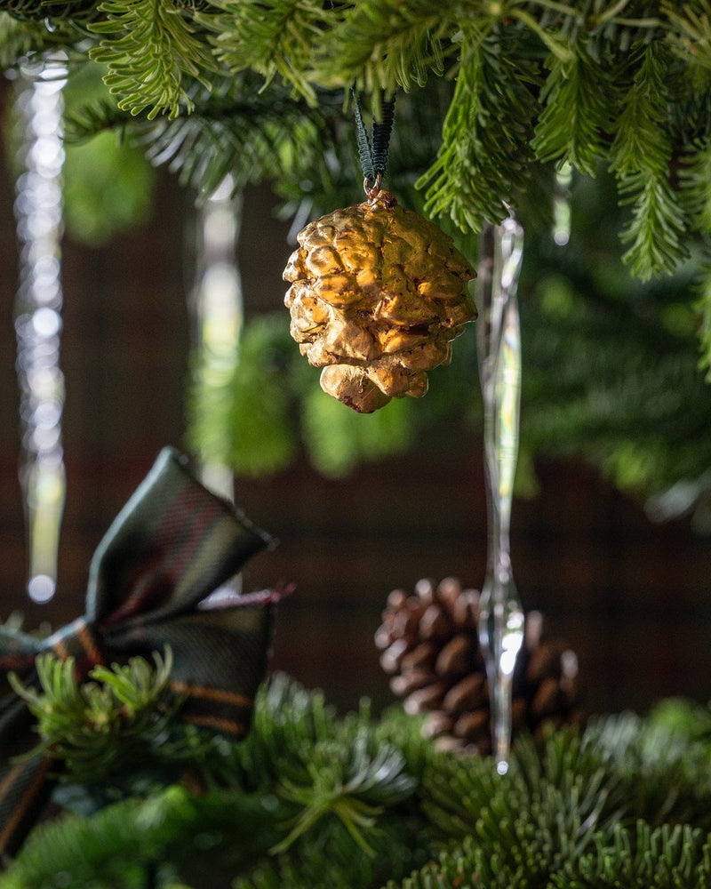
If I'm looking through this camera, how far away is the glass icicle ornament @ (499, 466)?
16 inches
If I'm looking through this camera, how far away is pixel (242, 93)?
15 inches
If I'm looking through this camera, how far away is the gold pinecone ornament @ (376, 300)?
12 inches
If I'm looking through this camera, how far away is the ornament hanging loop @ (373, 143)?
12 inches
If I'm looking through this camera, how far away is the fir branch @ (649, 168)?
13 inches
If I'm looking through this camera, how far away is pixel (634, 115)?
12 inches
